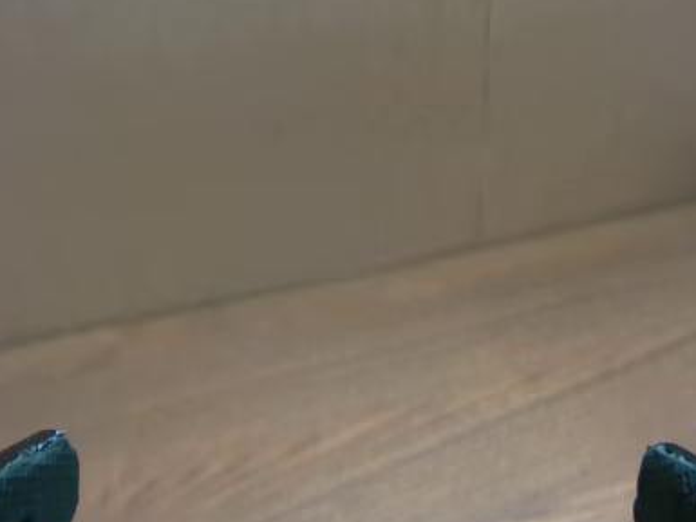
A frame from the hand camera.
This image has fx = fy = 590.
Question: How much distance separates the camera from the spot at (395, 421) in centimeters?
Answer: The range from the camera to the spot at (395, 421) is 42.9cm.

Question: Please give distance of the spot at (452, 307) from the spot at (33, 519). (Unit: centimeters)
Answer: Going straight from the spot at (452, 307) to the spot at (33, 519) covers 52.0cm.

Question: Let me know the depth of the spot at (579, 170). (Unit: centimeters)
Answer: The depth at the spot at (579, 170) is 71.2cm.

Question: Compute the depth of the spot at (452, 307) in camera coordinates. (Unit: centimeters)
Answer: From the viewpoint of this photo, the spot at (452, 307) is 58.3cm away.

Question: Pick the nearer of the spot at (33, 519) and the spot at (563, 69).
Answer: Comparing the spot at (33, 519) and the spot at (563, 69), the smaller distance from the camera belongs to the spot at (33, 519).

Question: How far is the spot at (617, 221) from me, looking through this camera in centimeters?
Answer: The camera is separated from the spot at (617, 221) by 74.8cm.

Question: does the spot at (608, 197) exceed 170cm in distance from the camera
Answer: no

